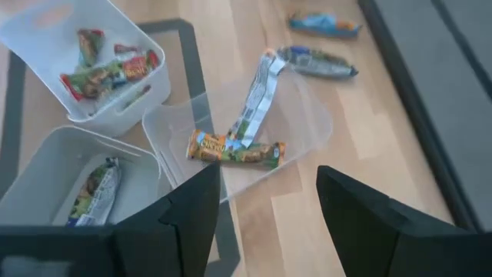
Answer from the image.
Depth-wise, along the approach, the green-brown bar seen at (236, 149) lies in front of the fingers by 217 millimetres.
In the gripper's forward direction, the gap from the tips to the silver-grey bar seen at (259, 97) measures 230 millimetres.
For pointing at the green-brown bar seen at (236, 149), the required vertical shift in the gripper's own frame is down.
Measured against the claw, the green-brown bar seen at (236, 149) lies left.
